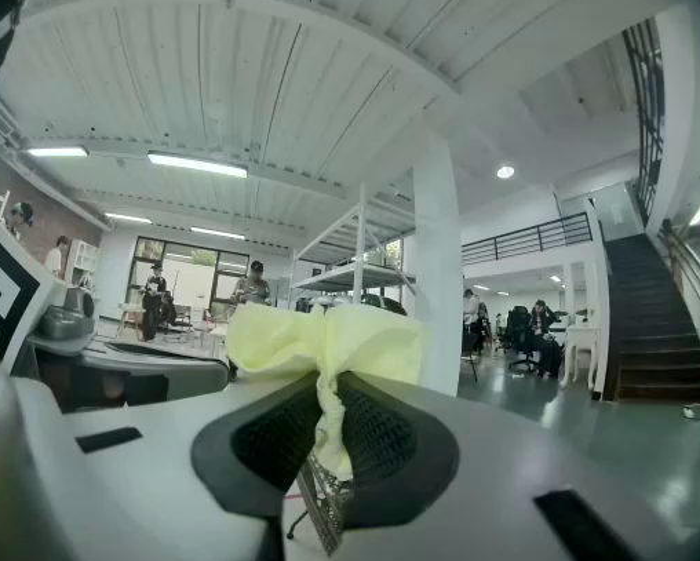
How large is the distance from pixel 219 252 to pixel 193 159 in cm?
358.5

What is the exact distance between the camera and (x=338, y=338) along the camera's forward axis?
10.7 cm

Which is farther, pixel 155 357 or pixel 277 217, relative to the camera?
pixel 277 217

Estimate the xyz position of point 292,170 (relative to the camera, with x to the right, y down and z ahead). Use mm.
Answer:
(-751, -1480, 2506)

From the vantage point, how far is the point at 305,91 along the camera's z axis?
54.55 inches

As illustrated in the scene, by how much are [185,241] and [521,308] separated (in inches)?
303.83

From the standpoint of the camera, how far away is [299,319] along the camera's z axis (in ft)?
0.374

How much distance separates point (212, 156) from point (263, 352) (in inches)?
121.72

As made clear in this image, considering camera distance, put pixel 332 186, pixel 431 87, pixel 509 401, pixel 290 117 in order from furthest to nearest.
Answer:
pixel 332 186, pixel 509 401, pixel 290 117, pixel 431 87

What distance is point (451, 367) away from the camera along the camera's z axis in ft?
4.111

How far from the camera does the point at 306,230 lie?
14.844 feet

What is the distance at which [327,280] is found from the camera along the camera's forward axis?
75.50 inches

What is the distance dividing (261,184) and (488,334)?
5176 millimetres

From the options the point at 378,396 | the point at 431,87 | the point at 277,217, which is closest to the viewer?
the point at 378,396

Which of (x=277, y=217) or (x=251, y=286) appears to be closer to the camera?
(x=251, y=286)

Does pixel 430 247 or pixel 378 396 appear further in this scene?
pixel 430 247

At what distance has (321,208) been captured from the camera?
3537 mm

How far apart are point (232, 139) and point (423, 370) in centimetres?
293.6

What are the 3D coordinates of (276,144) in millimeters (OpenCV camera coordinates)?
(-828, -1571, 2024)

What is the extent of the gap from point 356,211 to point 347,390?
141.7 centimetres

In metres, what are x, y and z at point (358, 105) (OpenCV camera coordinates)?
(0.109, -1.574, 1.531)

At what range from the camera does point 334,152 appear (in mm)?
2169

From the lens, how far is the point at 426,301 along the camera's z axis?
1344 mm
